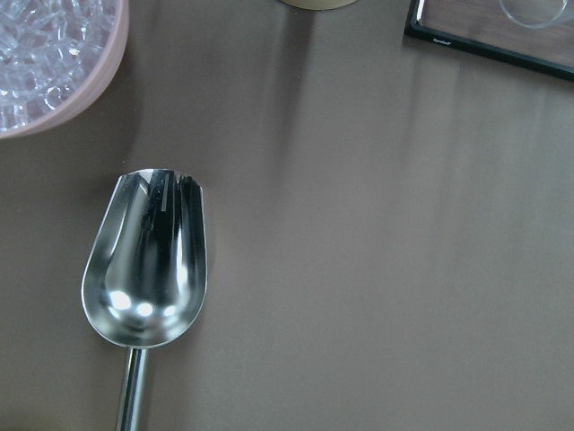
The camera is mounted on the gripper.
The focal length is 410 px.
1. Need depth of the surface at (90, 365) from the camera.
A) 600 mm B) 368 mm C) 976 mm
B
2. Distance from the surface at (475, 217) to the surface at (326, 374)?
A) 423 mm B) 97 mm C) 202 mm
C
3. Is the surface at (90, 216) at less than 100 mm from the camera?
A) No B) Yes
A
4. Guess how far the surface at (475, 217) is from the lens.
A) 114 mm B) 389 mm C) 210 mm
B
5. distance from camera to the surface at (372, 175)?
A) 267 mm B) 380 mm
B
6. I'm wondering how far the surface at (90, 216) is from the surface at (144, 273).
A) 37 mm B) 77 mm
B
